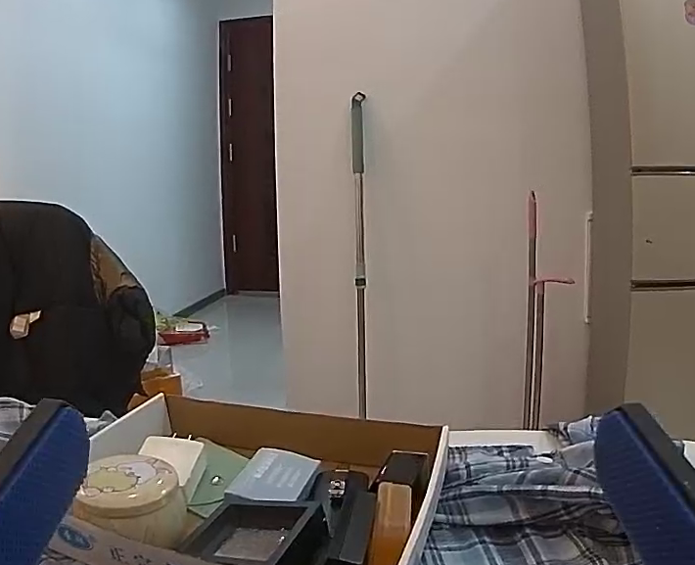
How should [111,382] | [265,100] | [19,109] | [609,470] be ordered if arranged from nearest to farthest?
[609,470] < [111,382] < [19,109] < [265,100]

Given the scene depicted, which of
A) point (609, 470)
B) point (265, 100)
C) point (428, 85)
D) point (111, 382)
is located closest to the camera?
point (609, 470)

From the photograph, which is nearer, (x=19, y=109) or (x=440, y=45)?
(x=440, y=45)

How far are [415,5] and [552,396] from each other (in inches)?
49.30

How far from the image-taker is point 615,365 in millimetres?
1365

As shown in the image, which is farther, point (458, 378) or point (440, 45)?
point (458, 378)

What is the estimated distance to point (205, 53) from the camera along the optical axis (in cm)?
420.9

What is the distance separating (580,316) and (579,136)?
531 mm

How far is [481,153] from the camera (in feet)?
5.561

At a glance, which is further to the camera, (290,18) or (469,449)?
(290,18)

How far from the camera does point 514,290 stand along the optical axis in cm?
173.2

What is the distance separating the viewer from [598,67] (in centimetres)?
140.5

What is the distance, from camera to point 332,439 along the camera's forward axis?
45.2 cm

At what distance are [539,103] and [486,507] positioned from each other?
1.506 m

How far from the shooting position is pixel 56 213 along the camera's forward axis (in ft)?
4.971

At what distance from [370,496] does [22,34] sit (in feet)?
8.736

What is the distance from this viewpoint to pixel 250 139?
14.832ft

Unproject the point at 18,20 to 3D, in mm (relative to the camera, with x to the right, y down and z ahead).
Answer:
(-1452, -1125, 2173)

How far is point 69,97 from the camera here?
2638mm

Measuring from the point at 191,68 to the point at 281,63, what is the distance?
2578 millimetres

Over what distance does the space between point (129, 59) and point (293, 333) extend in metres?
2.248

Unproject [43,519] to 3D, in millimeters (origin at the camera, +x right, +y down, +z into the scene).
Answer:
(-51, 42, 88)

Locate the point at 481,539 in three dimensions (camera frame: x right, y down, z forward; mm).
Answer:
(85, 165, 355)
